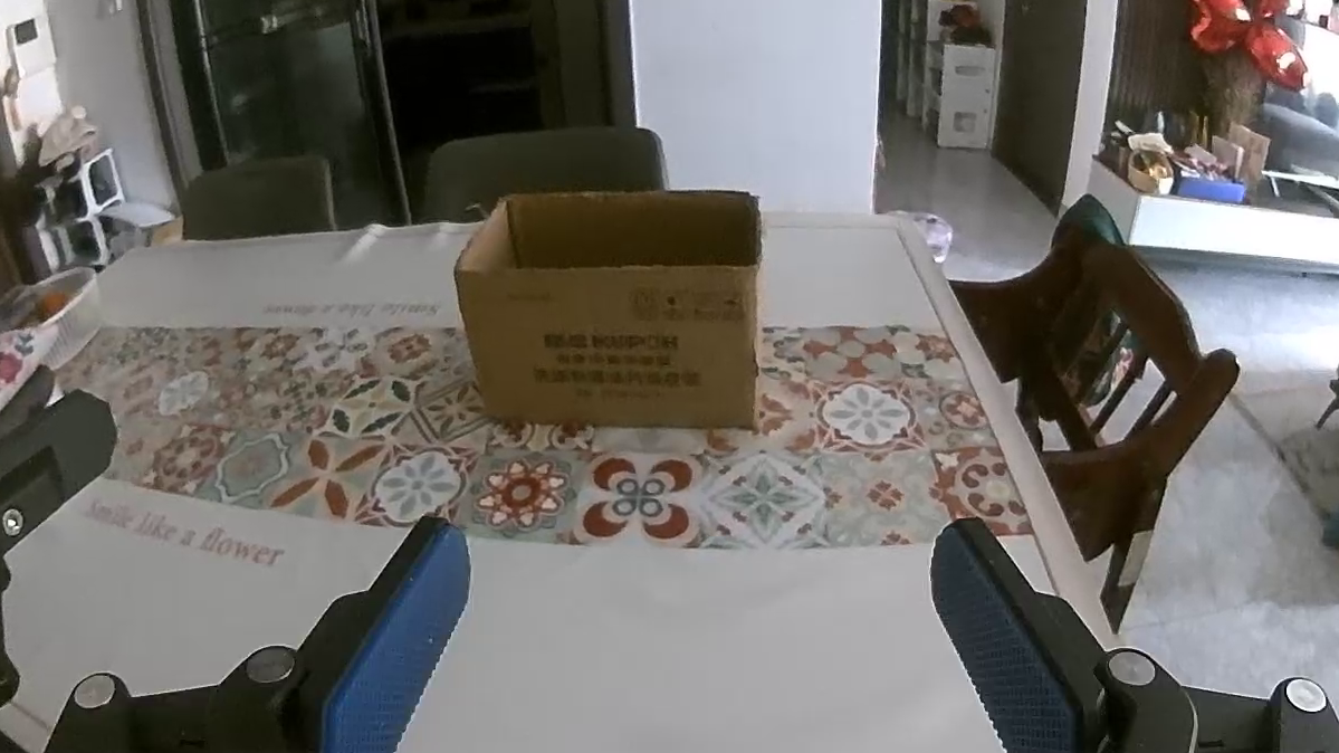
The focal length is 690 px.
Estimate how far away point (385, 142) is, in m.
1.76
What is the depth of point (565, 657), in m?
0.38
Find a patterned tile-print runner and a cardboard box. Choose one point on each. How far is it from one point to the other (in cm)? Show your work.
Patterned tile-print runner: pixel (872, 441), depth ~ 53.3 cm
Cardboard box: pixel (600, 305), depth ~ 49.1 cm
Difference in the image plane ~ 23.4 cm
Depth difference = 53.3 - 49.1 = 4.2 cm
Straight-line distance = sqrt(difference in the image plane**2 + depth difference**2) = sqrt(23.4**2 + 4.2**2) = 23.8 cm
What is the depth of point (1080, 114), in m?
2.42
